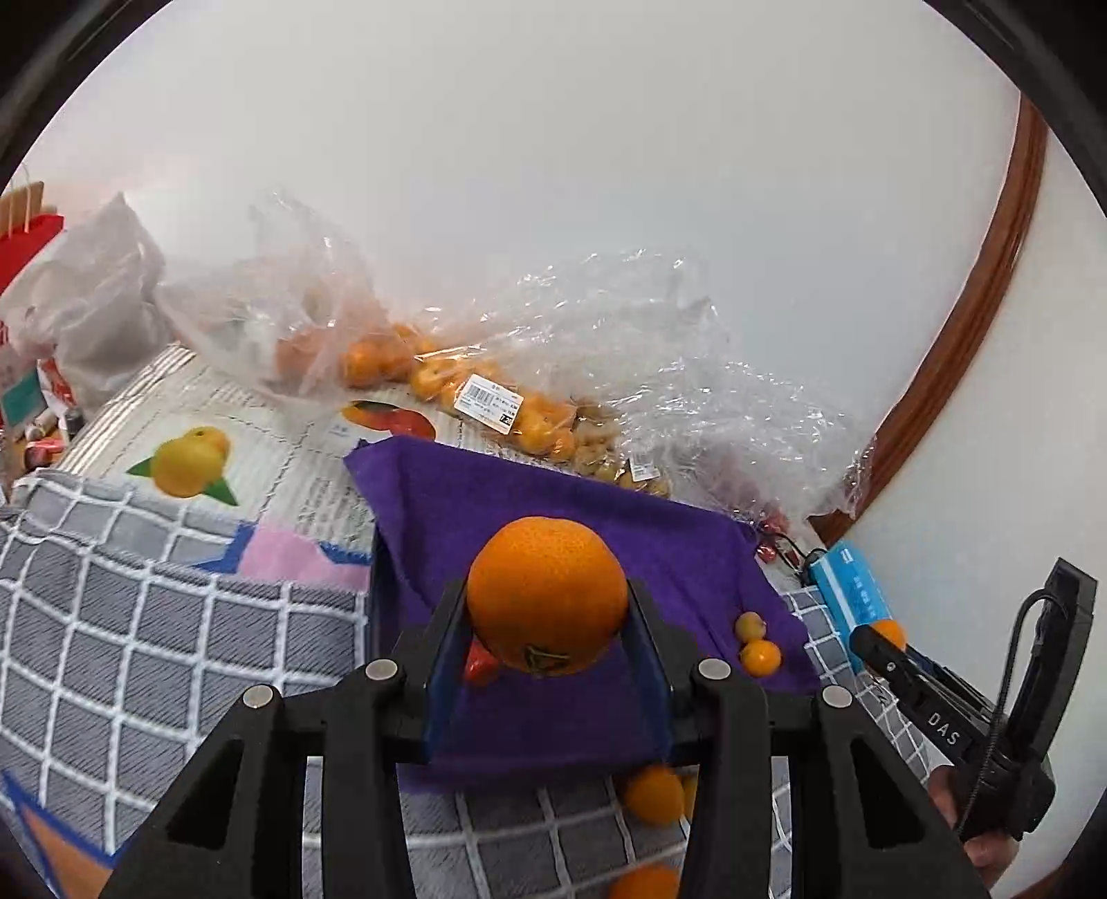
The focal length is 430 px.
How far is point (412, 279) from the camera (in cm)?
37.3
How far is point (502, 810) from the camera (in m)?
0.15
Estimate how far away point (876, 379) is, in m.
0.52
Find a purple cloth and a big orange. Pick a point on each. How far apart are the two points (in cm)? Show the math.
Purple cloth: pixel (440, 501), depth: about 27.5 cm
Big orange: pixel (547, 585), depth: about 9.8 cm
Offset in the image plane: about 7.2 cm
Depth offset = 27.5 - 9.8 = 17.7 cm
Total distance = sqrt(offset in the image plane^2 + depth offset^2) = sqrt(7.2^2 + 17.7^2) = 19.1 cm
